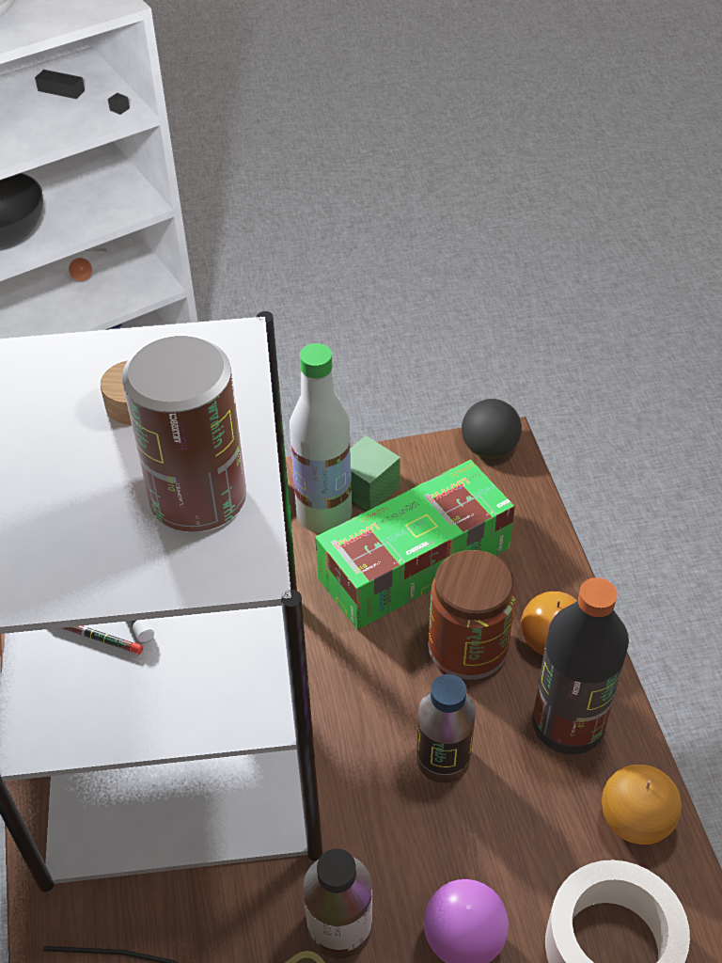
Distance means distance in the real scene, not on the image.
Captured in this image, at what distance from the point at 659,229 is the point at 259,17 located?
1.31 meters

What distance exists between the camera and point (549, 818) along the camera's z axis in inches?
42.24

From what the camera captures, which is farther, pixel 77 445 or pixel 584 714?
pixel 584 714

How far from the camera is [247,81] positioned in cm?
303.2

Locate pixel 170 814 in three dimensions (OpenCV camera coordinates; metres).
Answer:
(-0.169, 0.296, 1.072)

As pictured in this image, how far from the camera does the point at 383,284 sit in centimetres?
250.6

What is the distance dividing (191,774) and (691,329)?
5.378 ft

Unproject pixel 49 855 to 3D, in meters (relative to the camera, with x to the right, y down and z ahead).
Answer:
(-0.270, 0.324, 1.048)

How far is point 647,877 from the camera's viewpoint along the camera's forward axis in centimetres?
98.7

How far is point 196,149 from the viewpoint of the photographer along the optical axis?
2.84 m

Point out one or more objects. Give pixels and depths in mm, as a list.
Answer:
- bottle (338, 904): 928 mm

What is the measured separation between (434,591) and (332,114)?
2069mm

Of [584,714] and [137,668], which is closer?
[137,668]

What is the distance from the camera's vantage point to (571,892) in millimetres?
979

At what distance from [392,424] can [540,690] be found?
1.20 metres

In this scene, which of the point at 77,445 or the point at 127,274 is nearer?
the point at 77,445

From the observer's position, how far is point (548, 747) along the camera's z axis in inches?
44.06

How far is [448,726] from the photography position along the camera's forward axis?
3.380ft
